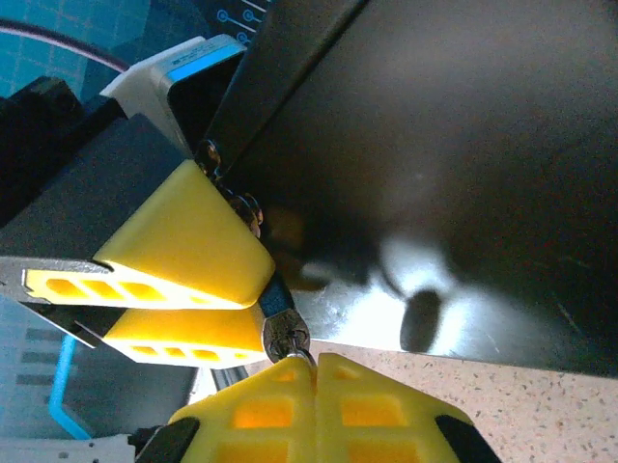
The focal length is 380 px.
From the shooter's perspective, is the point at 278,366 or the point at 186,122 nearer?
the point at 278,366

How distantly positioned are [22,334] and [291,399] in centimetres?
73.0

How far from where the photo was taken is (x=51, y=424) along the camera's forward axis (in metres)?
0.67

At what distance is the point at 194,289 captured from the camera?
0.09 metres

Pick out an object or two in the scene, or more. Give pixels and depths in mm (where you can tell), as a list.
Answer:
- black board [455,145]
- key [283,329]: 101 mm
- padlock [238,203]

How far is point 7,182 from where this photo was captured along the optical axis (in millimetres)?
111

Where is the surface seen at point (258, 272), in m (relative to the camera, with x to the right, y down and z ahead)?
(-0.014, 0.010, 0.105)

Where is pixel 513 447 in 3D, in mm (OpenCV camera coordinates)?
(112, 117, 207)

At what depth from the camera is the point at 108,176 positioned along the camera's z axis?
0.11 meters

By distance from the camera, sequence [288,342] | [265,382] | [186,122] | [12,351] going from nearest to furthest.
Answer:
[265,382] < [288,342] < [186,122] < [12,351]

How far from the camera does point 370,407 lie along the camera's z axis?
0.07 metres

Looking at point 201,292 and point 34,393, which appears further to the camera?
point 34,393

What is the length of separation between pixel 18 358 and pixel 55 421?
0.471 feet

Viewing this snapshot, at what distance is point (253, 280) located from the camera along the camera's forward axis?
0.10 m

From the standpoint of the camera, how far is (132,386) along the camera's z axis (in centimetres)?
72.1

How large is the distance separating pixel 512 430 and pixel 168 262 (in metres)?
0.21

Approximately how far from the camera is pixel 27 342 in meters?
0.62

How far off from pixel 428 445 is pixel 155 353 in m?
0.10
